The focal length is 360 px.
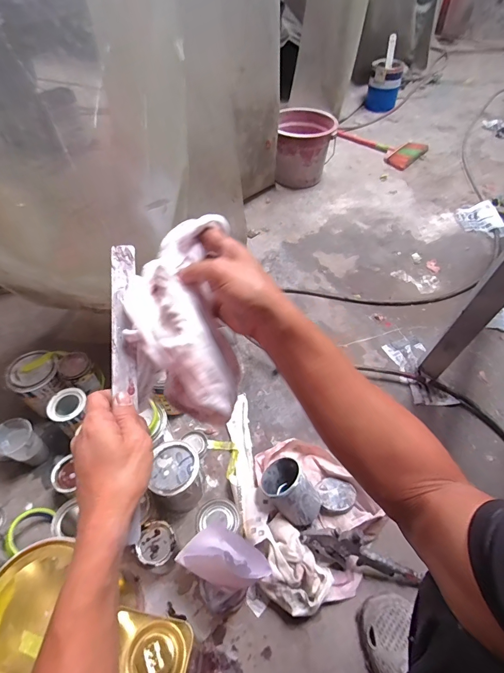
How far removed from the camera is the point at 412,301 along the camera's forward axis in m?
1.101

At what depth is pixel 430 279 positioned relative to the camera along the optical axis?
3.783 ft

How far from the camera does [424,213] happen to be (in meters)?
1.411

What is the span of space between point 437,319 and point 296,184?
0.857 metres

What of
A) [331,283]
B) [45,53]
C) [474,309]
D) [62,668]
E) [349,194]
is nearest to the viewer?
[62,668]

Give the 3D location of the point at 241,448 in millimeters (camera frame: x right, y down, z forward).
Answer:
(-23, 245, 792)

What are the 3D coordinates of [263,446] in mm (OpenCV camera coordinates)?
(26, 242, 799)

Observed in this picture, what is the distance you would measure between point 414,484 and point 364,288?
0.879 metres

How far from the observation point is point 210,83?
0.841 metres

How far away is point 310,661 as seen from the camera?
575 millimetres

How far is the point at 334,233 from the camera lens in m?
1.320

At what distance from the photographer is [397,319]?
41.06 inches

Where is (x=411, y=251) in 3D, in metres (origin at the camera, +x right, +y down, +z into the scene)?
(0.553, -0.292, 1.251)

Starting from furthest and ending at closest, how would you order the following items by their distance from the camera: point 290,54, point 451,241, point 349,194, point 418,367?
1. point 290,54
2. point 349,194
3. point 451,241
4. point 418,367

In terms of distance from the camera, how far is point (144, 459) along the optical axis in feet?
1.044

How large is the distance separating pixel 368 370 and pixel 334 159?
4.260ft

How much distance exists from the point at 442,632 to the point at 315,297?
0.881m

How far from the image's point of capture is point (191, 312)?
34.3cm

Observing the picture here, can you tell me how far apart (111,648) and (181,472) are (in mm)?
399

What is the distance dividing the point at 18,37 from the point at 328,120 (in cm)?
130.0

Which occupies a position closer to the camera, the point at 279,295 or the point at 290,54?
the point at 279,295

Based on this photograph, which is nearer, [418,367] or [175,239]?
[175,239]
